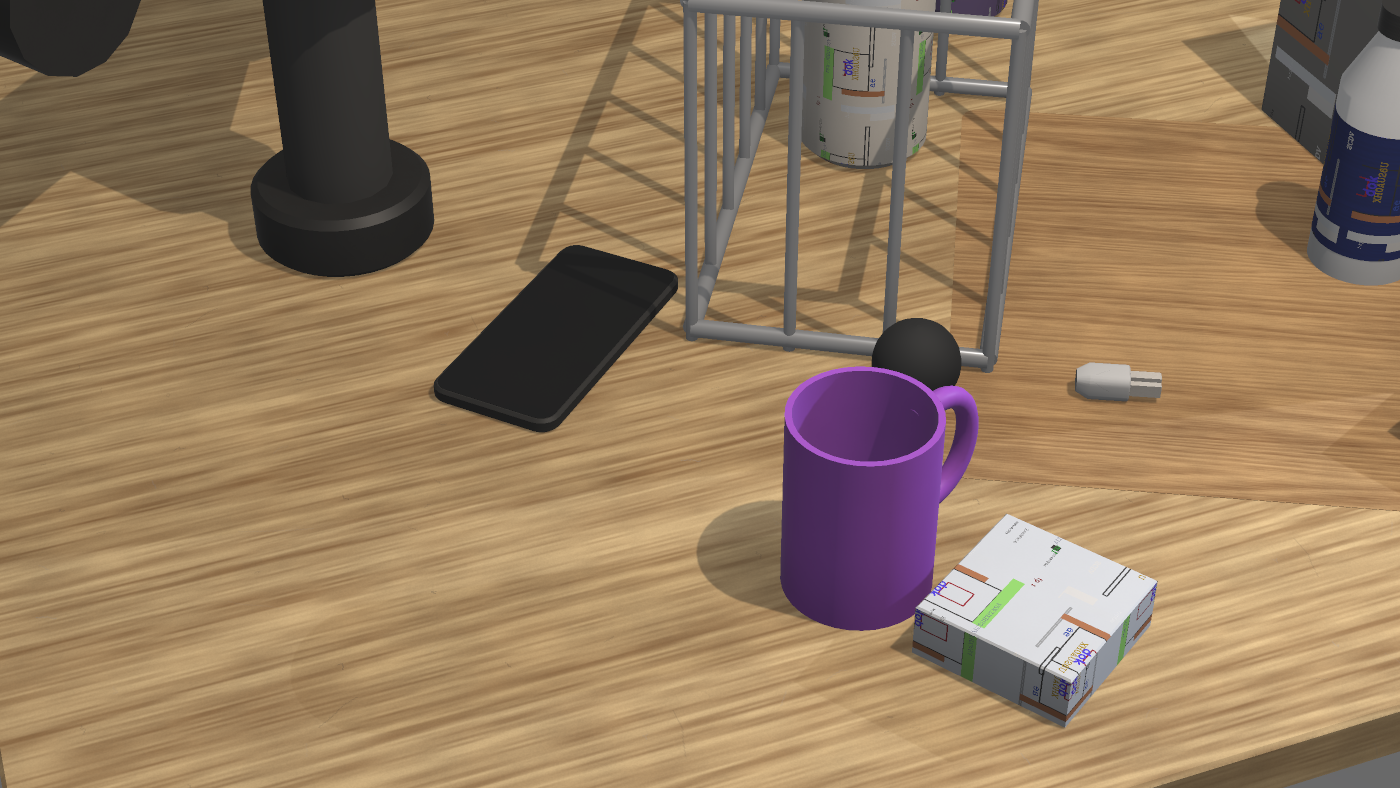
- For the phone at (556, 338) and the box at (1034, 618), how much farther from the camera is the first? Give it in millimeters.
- 187 mm.
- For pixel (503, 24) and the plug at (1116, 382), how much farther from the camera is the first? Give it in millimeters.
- 311 mm.
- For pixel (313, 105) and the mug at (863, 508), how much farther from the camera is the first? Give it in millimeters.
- 207 mm.
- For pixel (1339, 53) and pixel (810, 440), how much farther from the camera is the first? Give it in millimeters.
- 249 mm.
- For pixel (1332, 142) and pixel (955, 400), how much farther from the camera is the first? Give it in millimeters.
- 174 mm.
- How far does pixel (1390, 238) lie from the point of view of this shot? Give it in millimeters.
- 1124 mm.
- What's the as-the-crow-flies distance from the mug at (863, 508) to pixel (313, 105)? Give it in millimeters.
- 384 mm.
